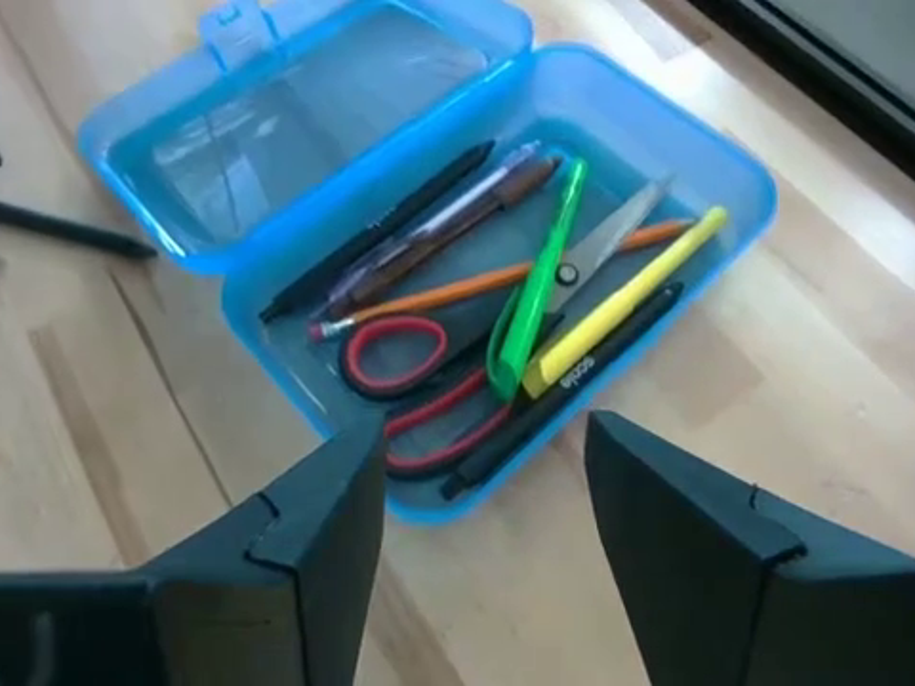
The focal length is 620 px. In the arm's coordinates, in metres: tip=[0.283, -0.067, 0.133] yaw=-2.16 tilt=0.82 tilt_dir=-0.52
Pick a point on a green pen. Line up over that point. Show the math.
Green pen: at (538, 286)
Going straight down, the gripper lands at: (495, 558)
Gap right in the image ≈ 0.022 m
Gap up in the image ≈ 0.106 m
Image right, in the arm's axes = (cos(yaw), sin(yaw)) = (cos(-2.16), sin(-2.16)) = (-0.556, -0.831)
Image up, in the arm's axes = (-sin(yaw), cos(yaw)) = (0.831, -0.556)
Move = gap right · image right + gap up · image up = 0.022 · (-0.556, -0.831) + 0.106 · (0.831, -0.556) = (0.076, -0.077) m
Target = tip + move = (0.283, -0.067) + (0.076, -0.077) = (0.359, -0.144) m
Length of the move = √(0.076² + (-0.077)²) = 0.108 m
Lined up already (within 0.02 m)? 0.108 ≥ 0.02, so no
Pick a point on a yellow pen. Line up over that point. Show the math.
Yellow pen: at (624, 300)
Going straight down, the gripper lands at: (495, 558)
Gap right in the image ≈ 0.057 m
Gap up in the image ≈ 0.100 m
Image right, in the arm's axes = (cos(yaw), sin(yaw)) = (cos(-2.16), sin(-2.16)) = (-0.556, -0.831)
Image up, in the arm's axes = (-sin(yaw), cos(yaw)) = (0.831, -0.556)
Move = gap right · image right + gap up · image up = 0.057 · (-0.556, -0.831) + 0.100 · (0.831, -0.556) = (0.051, -0.103) m
Target = tip + move = (0.283, -0.067) + (0.051, -0.103) = (0.334, -0.170) m
Length of the move = √(0.051² + (-0.103)²) = 0.115 m
Lined up already (within 0.02 m)? 0.115 ≥ 0.02, so no
